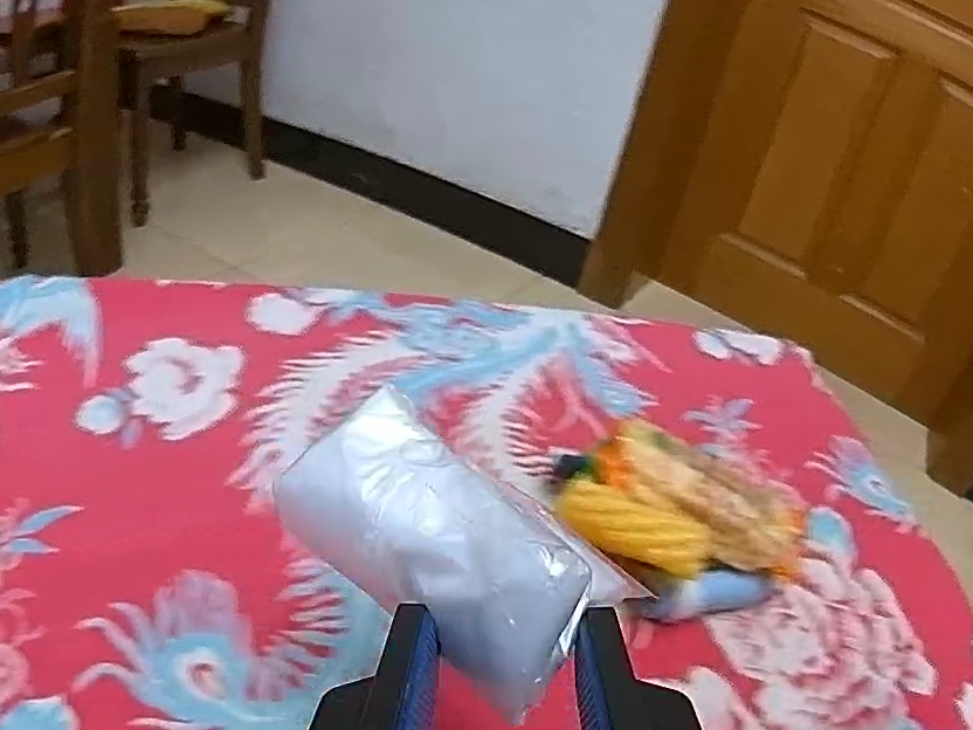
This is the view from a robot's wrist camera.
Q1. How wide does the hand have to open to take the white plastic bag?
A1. 1.2 in

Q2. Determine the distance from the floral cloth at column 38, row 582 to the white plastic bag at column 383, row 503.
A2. 7.1 in

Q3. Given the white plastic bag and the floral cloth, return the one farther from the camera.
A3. the floral cloth

